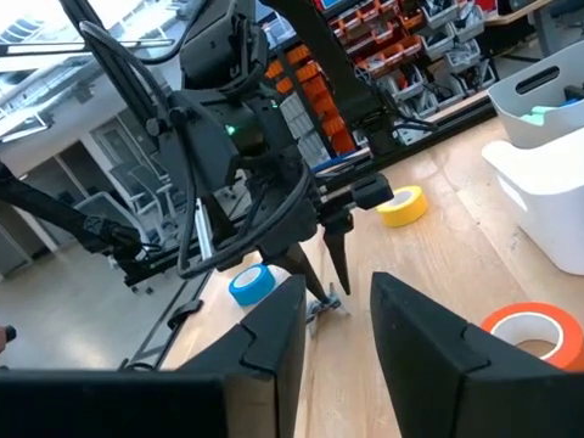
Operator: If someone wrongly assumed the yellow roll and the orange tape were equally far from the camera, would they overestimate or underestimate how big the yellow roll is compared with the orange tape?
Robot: underestimate
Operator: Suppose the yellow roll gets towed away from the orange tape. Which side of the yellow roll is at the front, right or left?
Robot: left
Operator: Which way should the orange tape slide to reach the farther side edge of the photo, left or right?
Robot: left
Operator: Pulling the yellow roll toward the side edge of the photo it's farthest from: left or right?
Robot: left
